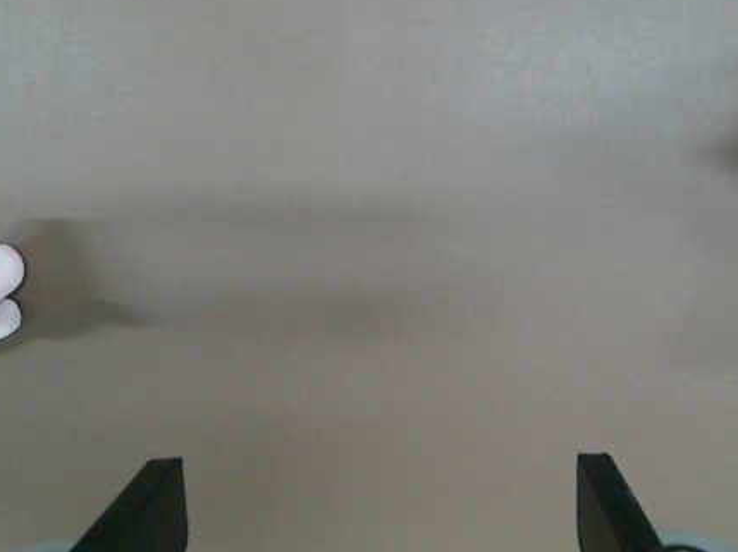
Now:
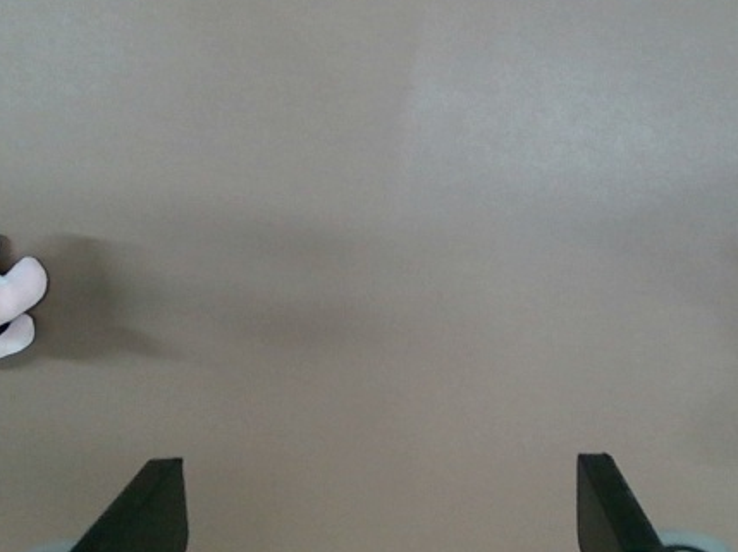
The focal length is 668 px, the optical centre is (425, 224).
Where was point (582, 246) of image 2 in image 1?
[536, 168]
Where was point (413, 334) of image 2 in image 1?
[380, 275]
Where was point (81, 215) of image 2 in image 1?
[46, 198]
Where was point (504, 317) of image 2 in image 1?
[467, 248]
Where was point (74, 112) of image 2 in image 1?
[23, 99]
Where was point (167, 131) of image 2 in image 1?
[113, 105]
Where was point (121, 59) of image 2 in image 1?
[58, 40]
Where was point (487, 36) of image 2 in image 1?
out of view
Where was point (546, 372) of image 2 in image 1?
[516, 298]
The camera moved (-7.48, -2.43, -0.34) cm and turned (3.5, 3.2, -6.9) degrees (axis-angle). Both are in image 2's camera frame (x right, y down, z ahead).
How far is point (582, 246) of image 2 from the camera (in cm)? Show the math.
In image 1: (536, 168)
Lens distortion: small
With the camera's turn undone = (536, 168) rotated by (-3.5, -3.2, 6.9) degrees = (501, 220)
Disparity in x = 501 - 582 = -81 px
Pixels from centre = 501 - 425 = 76 px
Depth = (focal length * move right - pixels from centre * move ahead) / disparity = (668 * (-7.48) - 76 * (-0.34)) / (-81) = (-4996.64 - (-25.84)) / (-81) = -4970.8 / (-81) = 61.4 cm
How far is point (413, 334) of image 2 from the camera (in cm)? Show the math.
In image 1: (380, 275)
Lens distortion: small
With the camera's turn undone = (380, 275) rotated by (-3.5, -3.2, 6.9) degrees = (334, 308)
Disparity in x = 334 - 413 = -79 px
Pixels from centre = 334 - 425 = -91 px
Depth = (focal length * move right - pixels from centre * move ahead) / disparity = (668 * (-7.48) - (-91) * (-0.34)) / (-79) = (-4996.64 - 30.94) / (-79) = -5027.58 / (-79) = 63.6 cm
